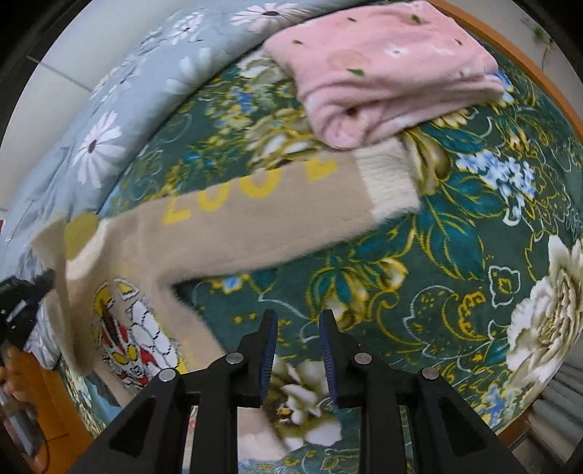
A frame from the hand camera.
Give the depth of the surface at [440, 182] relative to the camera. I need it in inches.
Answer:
7.8 inches.
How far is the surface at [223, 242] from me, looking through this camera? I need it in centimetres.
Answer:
Its depth is about 24.7 centimetres.
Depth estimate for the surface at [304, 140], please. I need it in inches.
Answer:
It's 9.8 inches away.
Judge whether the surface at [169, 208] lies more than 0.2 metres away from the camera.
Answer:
Yes
